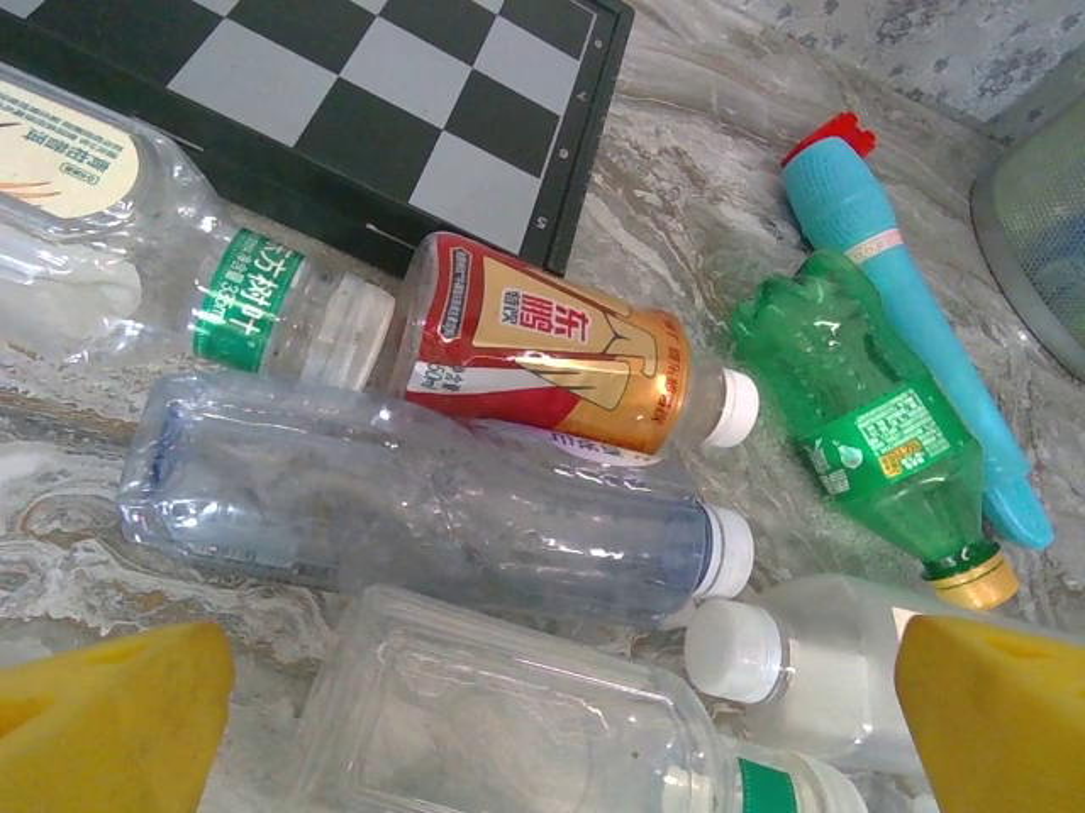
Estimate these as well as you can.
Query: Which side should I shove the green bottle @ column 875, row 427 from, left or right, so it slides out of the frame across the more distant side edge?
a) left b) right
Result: b
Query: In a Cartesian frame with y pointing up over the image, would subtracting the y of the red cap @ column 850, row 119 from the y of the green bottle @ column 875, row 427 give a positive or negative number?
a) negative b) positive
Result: a
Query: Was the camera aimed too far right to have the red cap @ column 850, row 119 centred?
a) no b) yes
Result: a
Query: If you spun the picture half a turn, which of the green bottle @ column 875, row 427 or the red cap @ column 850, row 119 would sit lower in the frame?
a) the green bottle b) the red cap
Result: b
